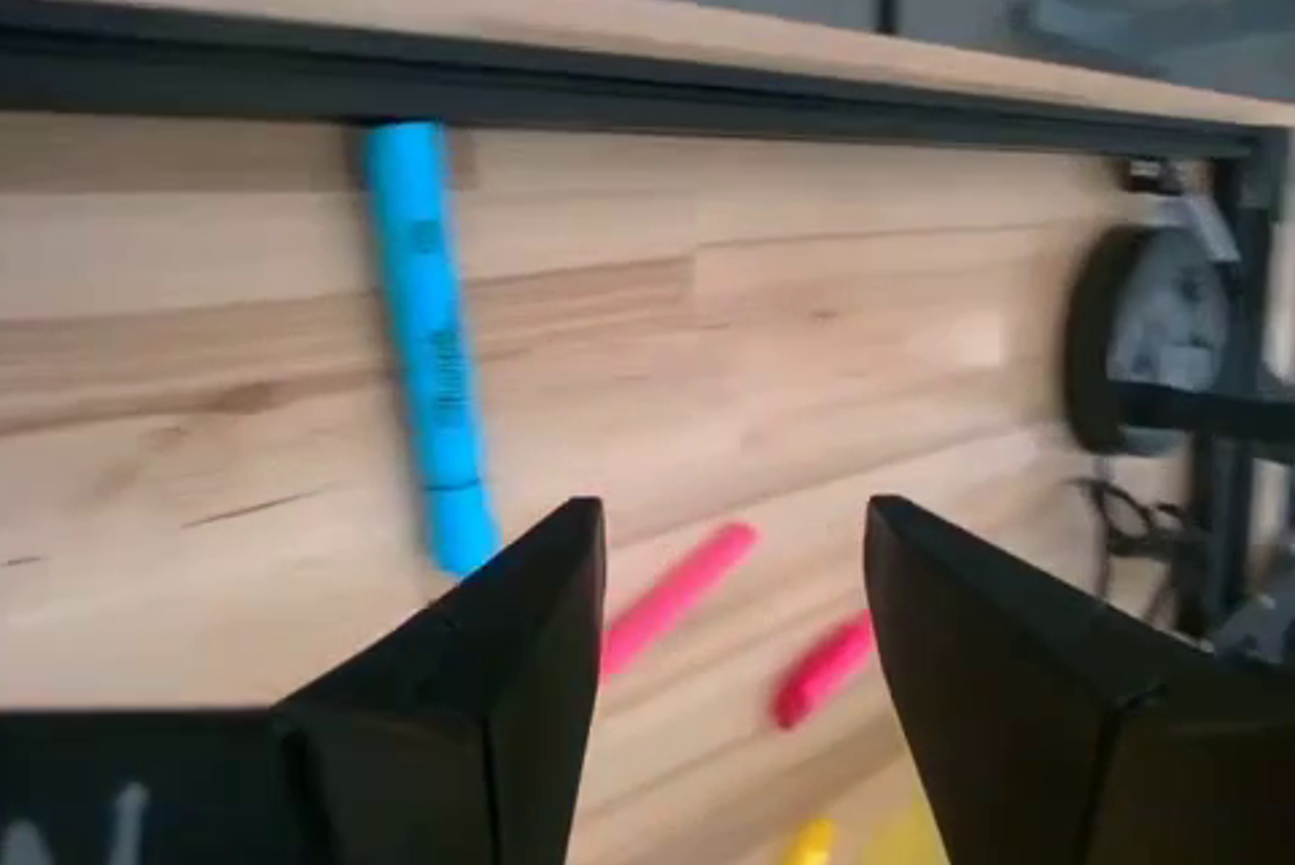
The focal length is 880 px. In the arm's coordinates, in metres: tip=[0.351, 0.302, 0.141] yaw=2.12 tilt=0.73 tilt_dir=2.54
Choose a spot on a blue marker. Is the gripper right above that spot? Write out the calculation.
Blue marker: pixel (426, 340)
Spot straight below the gripper: (343, 435)
Gap right in the picture ~ 0.016 m
Gap up in the picture ~ 0.024 m
Picture right, in the arm's axes = (cos(yaw), sin(yaw)) = (cos(2.12), sin(2.12)) = (-0.522, 0.853)
Picture up, in the arm's axes = (-sin(yaw), cos(yaw)) = (-0.853, -0.522)
Move = gap right * picture right + gap up * picture up = 0.016 * (-0.522, 0.853) + 0.024 * (-0.853, -0.522) = (-0.029, 0.001) m
Goal = tip + move = (0.351, 0.302) + (-0.029, 0.001) = (0.322, 0.303) m
Distance to move = sqrt((-0.029)**2 + 0.001**2) = 0.029 m
Lined up (within 0.02 m)? 0.029 >= 0.02, so no
